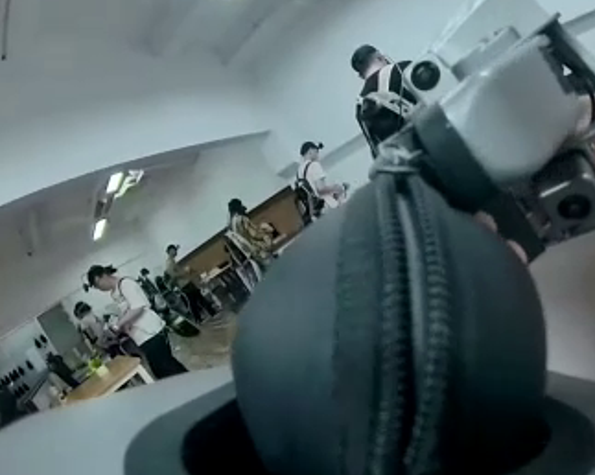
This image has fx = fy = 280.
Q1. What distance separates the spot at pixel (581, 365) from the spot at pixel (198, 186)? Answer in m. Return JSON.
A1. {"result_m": 5.442}

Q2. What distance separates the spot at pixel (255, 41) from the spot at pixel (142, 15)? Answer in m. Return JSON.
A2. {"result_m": 1.338}

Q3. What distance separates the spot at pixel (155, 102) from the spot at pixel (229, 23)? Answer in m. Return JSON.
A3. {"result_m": 1.266}

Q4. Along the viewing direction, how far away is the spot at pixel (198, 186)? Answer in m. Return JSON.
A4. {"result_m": 5.091}

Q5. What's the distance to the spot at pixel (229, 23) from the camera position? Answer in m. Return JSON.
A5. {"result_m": 2.740}

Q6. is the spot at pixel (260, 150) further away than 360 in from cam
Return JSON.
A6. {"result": false}

